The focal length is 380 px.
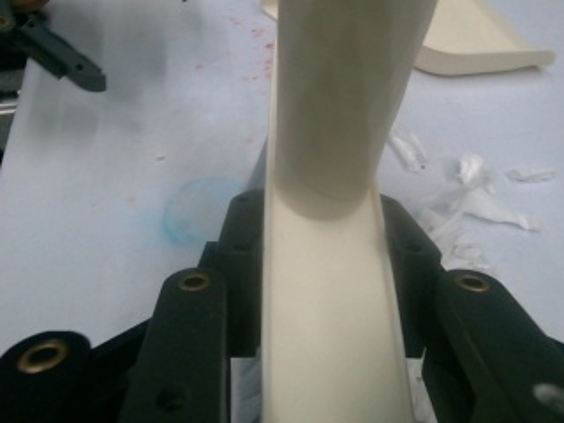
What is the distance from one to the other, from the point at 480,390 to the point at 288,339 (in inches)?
1.31

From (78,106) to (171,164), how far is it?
76 millimetres

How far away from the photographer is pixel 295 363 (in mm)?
71

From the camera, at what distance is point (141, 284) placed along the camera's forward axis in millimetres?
166

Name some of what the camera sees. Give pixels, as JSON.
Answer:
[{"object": "handle", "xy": [349, 87]}]

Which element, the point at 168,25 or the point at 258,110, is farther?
the point at 168,25

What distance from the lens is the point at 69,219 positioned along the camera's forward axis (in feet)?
0.599

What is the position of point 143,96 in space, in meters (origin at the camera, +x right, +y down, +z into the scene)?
(-0.085, -0.071, 0.234)

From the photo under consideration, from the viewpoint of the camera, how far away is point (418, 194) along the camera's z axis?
0.654ft

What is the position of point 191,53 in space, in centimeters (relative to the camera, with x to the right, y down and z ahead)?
(-6.1, -10.7, 25.9)

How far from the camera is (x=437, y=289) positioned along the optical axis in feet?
0.235

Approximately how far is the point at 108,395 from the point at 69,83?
0.757ft

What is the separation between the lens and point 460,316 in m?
0.063

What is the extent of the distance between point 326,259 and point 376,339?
20 millimetres

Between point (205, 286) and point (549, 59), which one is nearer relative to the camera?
point (205, 286)

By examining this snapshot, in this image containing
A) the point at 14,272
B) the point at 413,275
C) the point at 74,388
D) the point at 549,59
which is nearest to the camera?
the point at 74,388

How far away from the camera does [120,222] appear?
0.599 ft

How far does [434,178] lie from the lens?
8.11 inches
